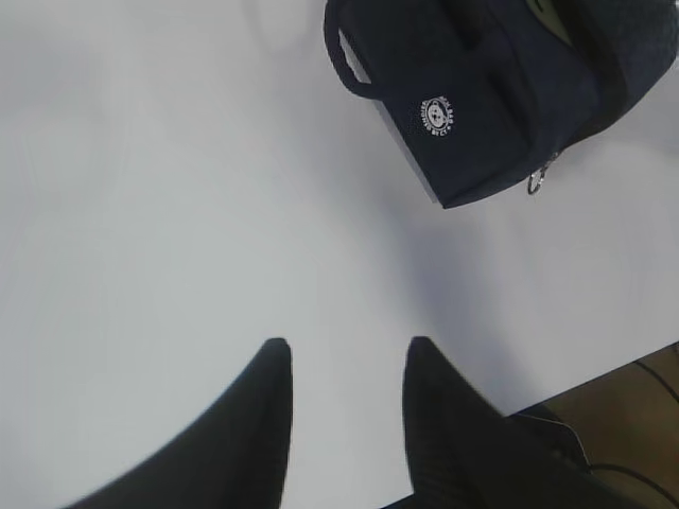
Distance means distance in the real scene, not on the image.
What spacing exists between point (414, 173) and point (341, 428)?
0.784 feet

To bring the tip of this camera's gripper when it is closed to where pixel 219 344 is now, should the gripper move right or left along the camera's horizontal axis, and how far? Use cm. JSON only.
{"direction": "left", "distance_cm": 10.5}

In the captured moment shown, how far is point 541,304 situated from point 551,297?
1.2cm

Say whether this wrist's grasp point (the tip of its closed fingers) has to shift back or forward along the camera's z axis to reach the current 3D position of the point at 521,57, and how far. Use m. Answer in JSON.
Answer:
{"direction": "forward", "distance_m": 0.206}

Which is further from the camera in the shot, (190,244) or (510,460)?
(190,244)

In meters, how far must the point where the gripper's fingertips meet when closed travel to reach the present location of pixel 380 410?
0.35

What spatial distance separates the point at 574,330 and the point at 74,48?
1.712 feet

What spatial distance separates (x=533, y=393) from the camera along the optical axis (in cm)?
47.2

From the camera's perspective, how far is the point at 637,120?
1.741 feet

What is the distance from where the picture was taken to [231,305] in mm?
452

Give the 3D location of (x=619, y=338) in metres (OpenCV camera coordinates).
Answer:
(0.260, 0.095, 0.490)

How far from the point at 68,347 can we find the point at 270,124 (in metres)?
0.26

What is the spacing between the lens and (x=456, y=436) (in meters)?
0.08

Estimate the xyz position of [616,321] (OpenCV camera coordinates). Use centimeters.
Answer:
(25.9, 7.9, 49.2)

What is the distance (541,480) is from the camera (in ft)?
0.22

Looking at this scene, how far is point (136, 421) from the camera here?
1.402 feet

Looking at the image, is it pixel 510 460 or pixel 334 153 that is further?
pixel 334 153

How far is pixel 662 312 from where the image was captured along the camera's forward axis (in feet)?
1.64

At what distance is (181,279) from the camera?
450 mm

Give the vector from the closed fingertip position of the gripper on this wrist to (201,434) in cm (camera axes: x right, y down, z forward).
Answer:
(-2.4, -0.5, -4.0)

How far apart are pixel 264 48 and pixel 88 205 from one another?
8.42 inches

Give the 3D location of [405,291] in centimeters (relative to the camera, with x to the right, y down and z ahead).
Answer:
(6.0, 4.9, 47.3)

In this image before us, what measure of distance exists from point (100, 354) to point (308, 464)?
0.20m

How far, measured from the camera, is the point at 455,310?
0.48 meters
